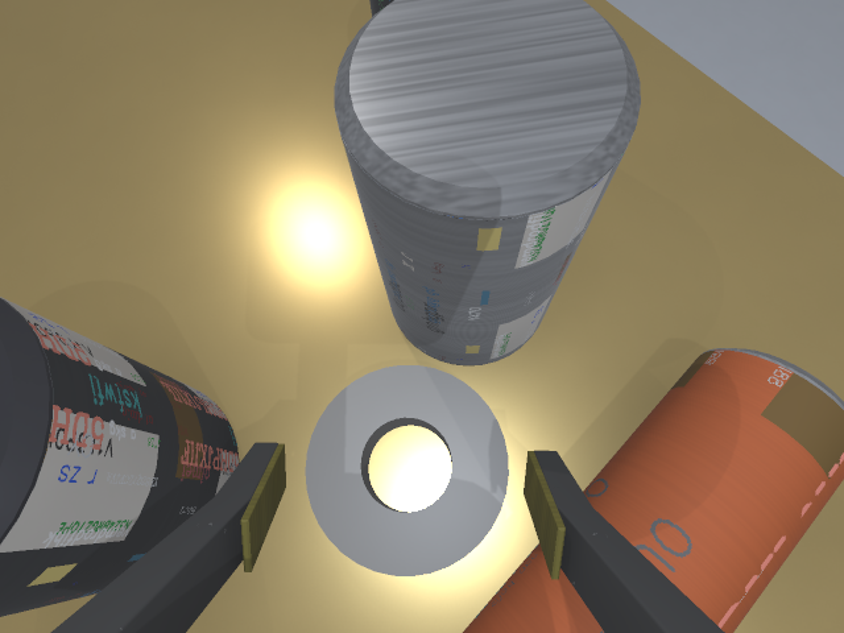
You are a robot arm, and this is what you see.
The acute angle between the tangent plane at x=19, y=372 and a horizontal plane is 44 deg.
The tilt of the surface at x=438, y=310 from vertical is 0 deg.
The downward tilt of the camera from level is 70 deg.
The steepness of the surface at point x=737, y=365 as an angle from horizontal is 47 deg.
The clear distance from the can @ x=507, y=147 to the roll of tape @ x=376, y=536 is 7 mm.
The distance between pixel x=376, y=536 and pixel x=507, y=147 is 133 mm.
